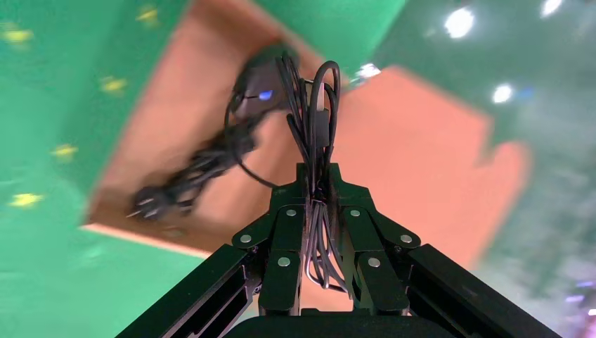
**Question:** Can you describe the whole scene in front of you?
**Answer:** My black gripper is in the foreground, above an open brown box with dark, blurry items inside. The box sits on a green surface, and to the right there is a shiny grey-green area with bright spots of light.

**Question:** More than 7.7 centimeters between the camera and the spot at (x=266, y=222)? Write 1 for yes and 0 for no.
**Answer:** 1

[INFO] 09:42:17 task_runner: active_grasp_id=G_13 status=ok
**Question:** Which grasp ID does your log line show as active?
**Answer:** G_13

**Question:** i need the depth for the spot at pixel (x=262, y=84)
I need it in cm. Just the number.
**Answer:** 31.0

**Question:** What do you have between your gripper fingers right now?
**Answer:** I'm holding a bundled black cable between my fingers.

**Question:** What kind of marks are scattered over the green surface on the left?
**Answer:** Small, blurry yellow marks

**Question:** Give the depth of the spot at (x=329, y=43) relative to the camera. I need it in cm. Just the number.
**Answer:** 33.5

